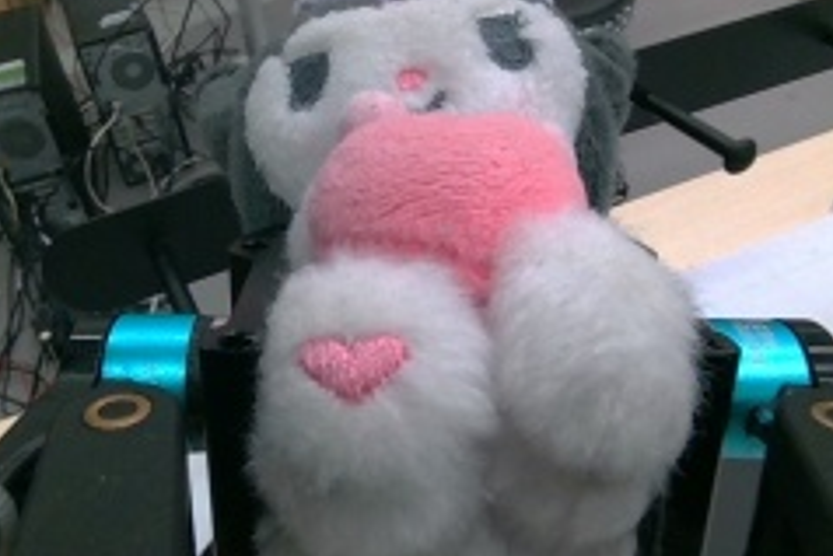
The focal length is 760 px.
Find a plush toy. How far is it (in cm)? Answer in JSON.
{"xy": [470, 417], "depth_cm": 6.1}
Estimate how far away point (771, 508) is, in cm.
7.2
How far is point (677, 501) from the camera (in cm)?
8.0
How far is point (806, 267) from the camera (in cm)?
40.2
